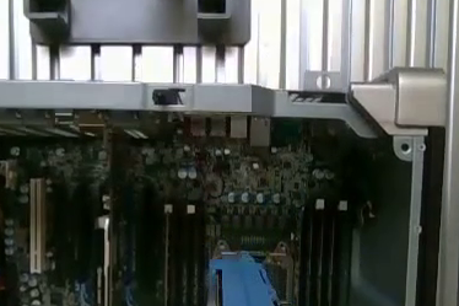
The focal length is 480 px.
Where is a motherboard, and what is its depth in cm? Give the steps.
Position in the image: (95, 204)
Edges: (15, 273), (336, 238)
Apparent size = √((336 - 15)² + (273 - 238)²) = 323 px
Real size ≈ 30.2 cm
Depth = focal length × real size / apparent size = 480 × 30.2 / 323 = 44.9 cm
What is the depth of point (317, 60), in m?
0.453
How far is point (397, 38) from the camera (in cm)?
45.2
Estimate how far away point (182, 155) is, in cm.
44.3
